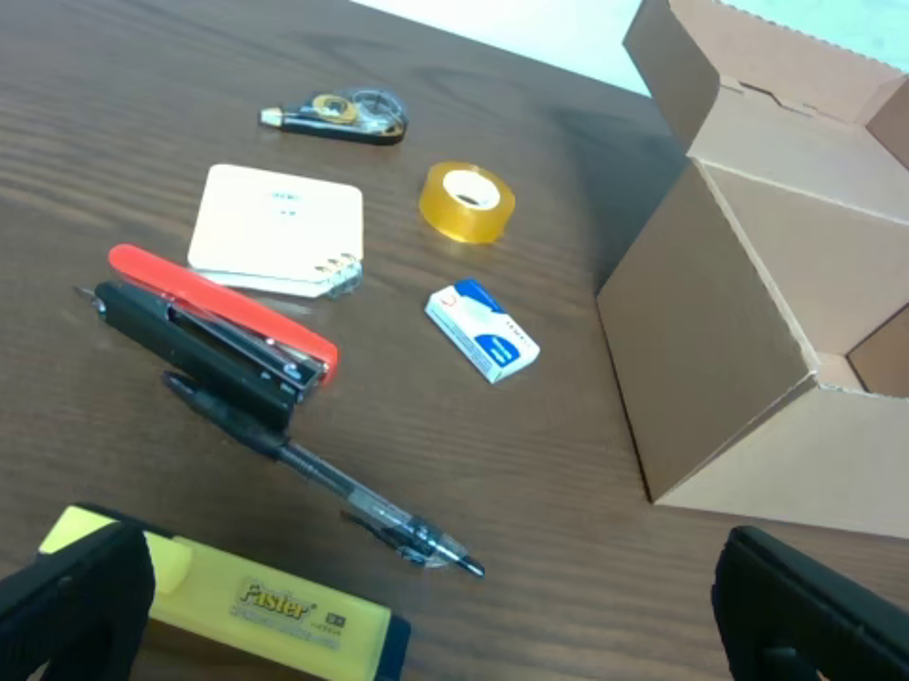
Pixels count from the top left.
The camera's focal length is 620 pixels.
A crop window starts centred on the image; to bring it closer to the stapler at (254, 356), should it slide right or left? left
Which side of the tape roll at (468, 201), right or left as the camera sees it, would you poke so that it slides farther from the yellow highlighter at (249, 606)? left
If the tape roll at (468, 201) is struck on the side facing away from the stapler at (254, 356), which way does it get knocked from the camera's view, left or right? left
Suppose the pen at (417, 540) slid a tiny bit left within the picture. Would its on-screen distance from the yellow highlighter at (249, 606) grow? no
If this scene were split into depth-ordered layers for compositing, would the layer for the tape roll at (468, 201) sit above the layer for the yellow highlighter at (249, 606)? no
